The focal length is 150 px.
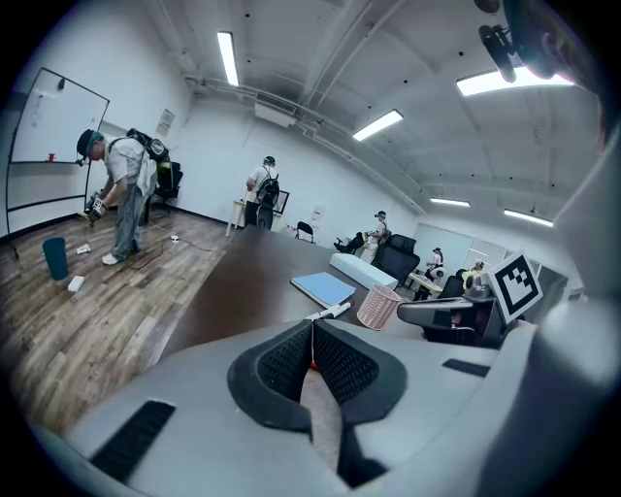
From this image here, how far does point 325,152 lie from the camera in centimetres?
356.5

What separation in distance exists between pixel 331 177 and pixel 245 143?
94.85 inches

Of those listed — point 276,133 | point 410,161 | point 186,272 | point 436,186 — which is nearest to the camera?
point 186,272

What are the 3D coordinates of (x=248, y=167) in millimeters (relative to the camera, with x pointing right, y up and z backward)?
(-1530, 1982, -3181)

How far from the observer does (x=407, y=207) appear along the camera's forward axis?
474.2cm

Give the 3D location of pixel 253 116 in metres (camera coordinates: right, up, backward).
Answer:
(-1.450, 3.314, -2.828)

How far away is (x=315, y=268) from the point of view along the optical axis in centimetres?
65.0

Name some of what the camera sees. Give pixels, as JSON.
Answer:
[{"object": "person", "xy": [117, 195]}, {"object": "whiteboard", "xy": [53, 121]}]

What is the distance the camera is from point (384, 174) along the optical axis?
3.898 m

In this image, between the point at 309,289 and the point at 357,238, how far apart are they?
3511mm

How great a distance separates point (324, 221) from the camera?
4.056 meters

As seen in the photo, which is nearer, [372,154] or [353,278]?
[353,278]

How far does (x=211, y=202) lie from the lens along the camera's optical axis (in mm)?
3136

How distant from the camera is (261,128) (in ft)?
9.776

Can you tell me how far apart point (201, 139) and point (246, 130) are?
1177 millimetres

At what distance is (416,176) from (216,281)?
580.8cm

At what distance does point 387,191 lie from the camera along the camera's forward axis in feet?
14.329

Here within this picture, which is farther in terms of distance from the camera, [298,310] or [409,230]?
[409,230]
